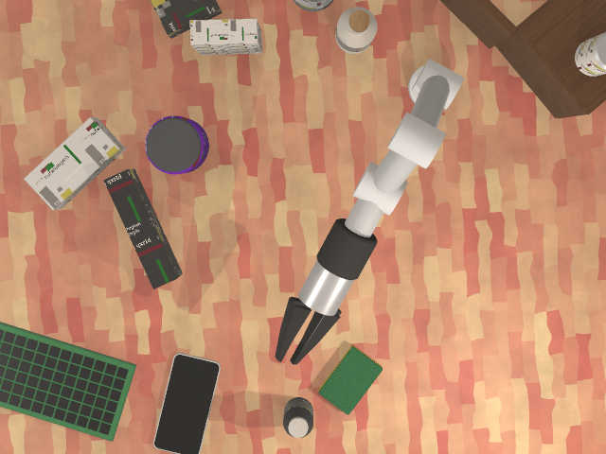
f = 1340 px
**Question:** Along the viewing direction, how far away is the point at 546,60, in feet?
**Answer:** 6.2

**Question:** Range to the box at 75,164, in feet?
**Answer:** 6.8

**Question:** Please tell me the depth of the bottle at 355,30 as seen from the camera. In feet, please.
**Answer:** 6.3

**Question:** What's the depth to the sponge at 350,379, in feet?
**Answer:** 7.0

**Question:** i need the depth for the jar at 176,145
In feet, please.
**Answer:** 6.6

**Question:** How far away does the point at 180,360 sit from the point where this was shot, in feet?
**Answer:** 7.1

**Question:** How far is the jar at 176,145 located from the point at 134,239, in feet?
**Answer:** 0.5

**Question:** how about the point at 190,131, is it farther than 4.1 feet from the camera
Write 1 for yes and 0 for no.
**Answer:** 1

